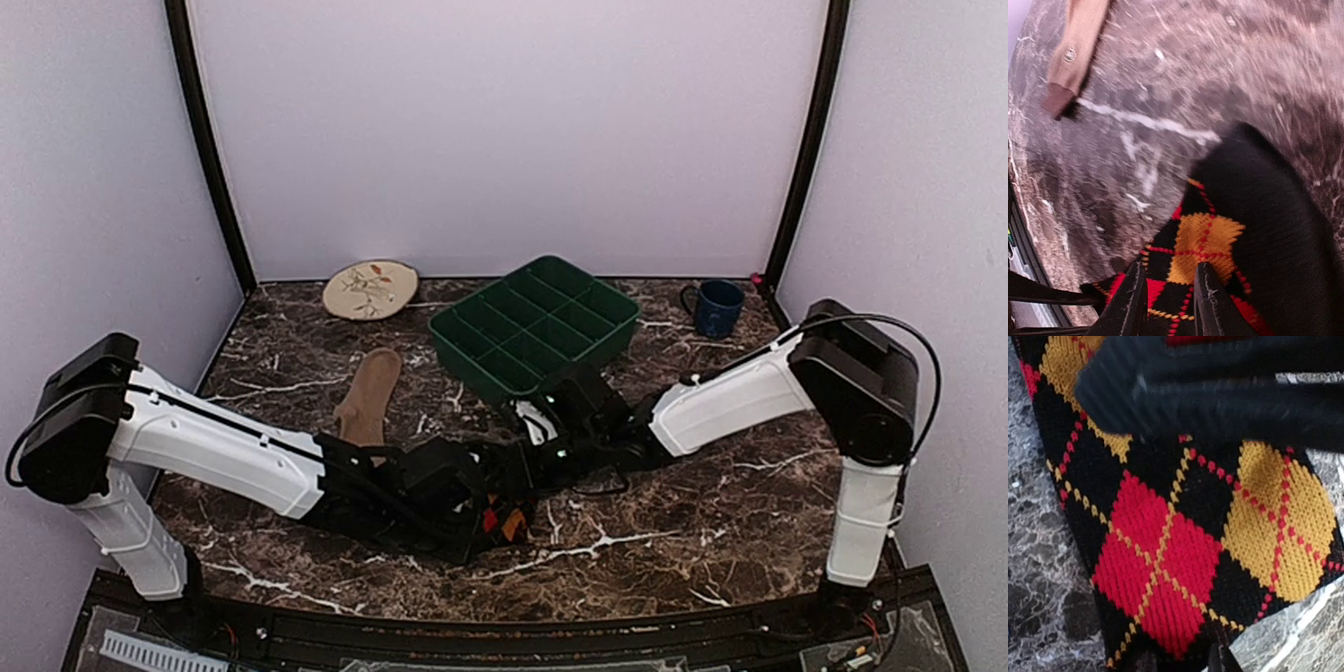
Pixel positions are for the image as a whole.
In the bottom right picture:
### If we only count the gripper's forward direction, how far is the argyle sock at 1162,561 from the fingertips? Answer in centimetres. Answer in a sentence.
The argyle sock at 1162,561 lies ahead of the gripper tips, along the gripper axis, by 2.0 cm.

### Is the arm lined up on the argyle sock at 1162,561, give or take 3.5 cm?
Yes

